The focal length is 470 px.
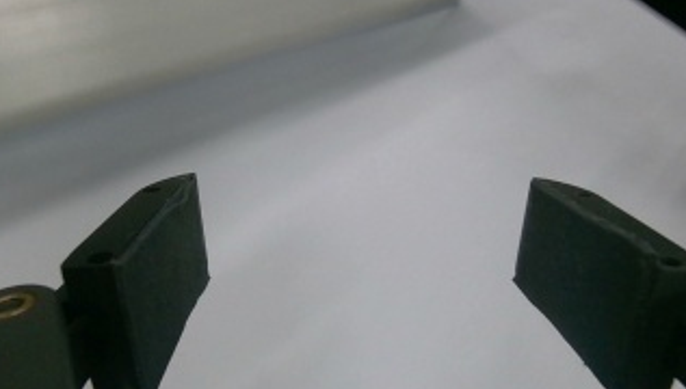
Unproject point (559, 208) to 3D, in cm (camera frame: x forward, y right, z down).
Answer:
(9.7, 4.4, 0.3)

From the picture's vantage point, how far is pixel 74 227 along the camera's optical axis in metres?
0.19

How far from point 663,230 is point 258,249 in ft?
0.87

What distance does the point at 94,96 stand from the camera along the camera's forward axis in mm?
228

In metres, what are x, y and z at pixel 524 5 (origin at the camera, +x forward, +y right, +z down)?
(0.440, 0.166, -0.172)

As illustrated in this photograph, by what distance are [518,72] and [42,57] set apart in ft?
1.04

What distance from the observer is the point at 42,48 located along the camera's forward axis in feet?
0.77

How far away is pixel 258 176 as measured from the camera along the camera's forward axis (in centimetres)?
23.8

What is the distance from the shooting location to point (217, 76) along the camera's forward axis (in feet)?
0.89

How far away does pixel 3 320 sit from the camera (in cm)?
6.5

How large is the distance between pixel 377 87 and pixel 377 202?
0.09 metres

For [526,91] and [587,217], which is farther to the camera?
[526,91]

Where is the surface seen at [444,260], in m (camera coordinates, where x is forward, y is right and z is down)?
(0.241, 0.052, 0.034)

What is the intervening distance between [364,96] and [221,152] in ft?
0.34

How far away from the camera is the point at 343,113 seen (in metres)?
0.28

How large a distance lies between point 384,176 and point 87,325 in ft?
0.67

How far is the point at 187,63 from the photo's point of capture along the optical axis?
0.848 feet

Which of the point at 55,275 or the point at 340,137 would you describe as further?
the point at 340,137

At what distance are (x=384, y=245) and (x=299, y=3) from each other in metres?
0.18

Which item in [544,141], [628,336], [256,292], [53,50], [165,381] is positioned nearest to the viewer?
[628,336]

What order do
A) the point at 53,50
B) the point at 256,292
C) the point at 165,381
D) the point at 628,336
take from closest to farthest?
the point at 628,336
the point at 165,381
the point at 256,292
the point at 53,50

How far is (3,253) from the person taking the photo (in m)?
0.18
